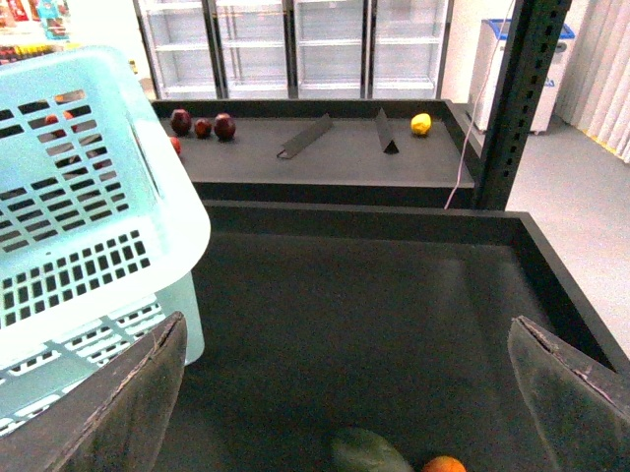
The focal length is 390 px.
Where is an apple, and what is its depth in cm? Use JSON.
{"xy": [180, 117], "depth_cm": 139.1}
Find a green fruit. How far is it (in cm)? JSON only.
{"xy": [359, 451], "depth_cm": 43.2}
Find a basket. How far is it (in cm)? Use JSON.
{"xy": [105, 225], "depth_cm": 43.8}
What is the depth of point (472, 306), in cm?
69.1
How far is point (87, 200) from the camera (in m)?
0.414
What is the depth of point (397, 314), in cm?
67.6
